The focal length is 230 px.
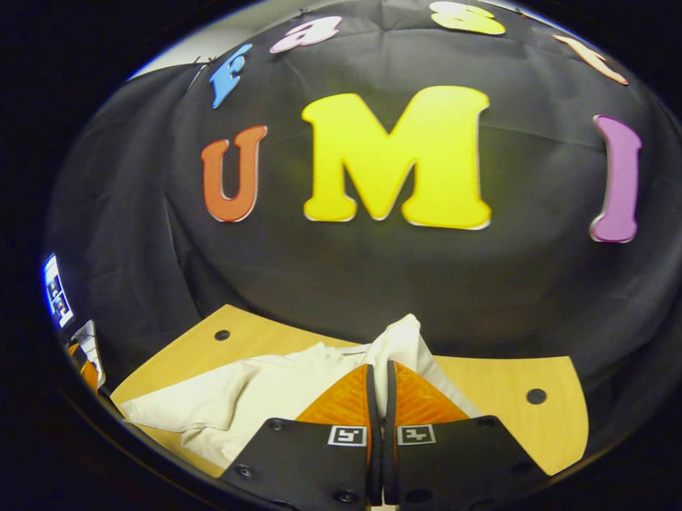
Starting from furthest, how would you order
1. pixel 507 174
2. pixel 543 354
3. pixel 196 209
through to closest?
pixel 196 209 > pixel 543 354 > pixel 507 174

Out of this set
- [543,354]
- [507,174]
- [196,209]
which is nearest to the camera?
[507,174]

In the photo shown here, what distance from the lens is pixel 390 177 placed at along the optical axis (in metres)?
0.39

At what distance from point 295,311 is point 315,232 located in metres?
0.29

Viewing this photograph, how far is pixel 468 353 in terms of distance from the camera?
449 mm

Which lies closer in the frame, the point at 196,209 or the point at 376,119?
the point at 376,119

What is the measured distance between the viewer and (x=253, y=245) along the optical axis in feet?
2.05

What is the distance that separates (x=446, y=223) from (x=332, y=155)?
0.897 feet

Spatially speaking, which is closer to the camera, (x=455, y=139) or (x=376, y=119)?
(x=455, y=139)

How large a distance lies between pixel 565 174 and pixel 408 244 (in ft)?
1.17

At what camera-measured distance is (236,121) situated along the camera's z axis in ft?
1.70

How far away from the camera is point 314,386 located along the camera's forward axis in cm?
42.0

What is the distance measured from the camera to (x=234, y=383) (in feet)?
1.37

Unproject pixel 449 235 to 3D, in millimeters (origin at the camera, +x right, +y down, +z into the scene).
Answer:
(195, -43, 377)

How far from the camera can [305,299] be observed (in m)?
0.61

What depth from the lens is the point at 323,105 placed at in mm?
394

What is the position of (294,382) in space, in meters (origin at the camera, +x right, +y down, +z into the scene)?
(-0.120, 0.324, 0.438)

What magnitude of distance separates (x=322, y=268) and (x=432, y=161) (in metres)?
0.36

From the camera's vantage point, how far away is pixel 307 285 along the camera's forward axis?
583 millimetres

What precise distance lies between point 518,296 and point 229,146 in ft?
2.86

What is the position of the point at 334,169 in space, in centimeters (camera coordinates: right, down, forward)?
(-1.8, -19.9, 43.4)

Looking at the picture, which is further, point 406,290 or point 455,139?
point 406,290

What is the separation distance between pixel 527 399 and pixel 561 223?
424mm
